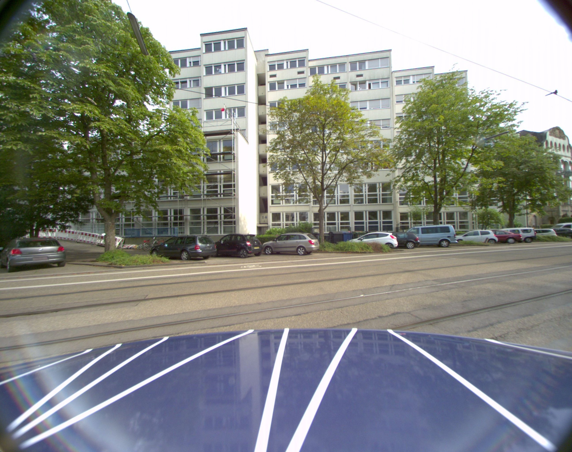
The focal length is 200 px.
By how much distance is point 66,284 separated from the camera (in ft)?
23.3

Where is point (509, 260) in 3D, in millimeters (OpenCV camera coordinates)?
(13465, 1965, 12168)

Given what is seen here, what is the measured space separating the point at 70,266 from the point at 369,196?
2848cm

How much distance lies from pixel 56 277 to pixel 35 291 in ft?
8.82

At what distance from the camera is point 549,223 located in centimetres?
3648

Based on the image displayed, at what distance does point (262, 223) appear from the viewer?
1087 inches

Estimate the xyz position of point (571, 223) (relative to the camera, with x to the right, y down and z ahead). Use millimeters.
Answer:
(44427, -745, 31425)

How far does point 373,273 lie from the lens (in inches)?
356

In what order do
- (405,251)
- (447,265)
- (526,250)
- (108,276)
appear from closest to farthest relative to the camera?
(108,276)
(447,265)
(405,251)
(526,250)

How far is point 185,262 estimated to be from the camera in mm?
10886

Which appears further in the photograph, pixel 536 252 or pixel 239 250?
pixel 536 252

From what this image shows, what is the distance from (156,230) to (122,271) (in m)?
13.8

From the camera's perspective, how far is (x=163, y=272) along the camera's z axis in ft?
30.3

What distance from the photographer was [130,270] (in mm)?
8993

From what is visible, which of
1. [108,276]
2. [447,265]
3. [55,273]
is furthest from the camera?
[447,265]

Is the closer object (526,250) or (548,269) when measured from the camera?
(548,269)

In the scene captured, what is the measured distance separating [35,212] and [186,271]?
38.0 ft

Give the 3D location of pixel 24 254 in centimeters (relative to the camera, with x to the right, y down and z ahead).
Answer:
(-1129, 113, 864)

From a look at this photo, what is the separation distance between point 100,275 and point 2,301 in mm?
3219

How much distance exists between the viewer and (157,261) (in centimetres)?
1000

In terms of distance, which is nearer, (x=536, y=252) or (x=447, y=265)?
(x=447, y=265)

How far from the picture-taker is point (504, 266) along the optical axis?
33.5 ft

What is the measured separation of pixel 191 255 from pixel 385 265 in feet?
35.7
